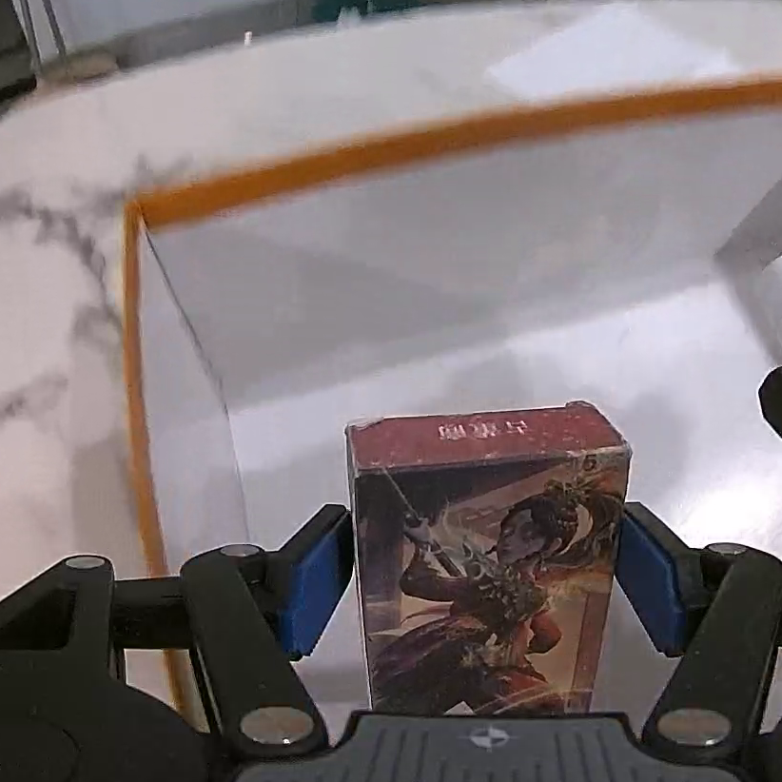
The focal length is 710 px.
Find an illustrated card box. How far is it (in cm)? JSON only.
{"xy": [485, 518], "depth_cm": 12.7}
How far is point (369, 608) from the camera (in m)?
0.129
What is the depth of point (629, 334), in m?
0.317
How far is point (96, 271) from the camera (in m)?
0.329
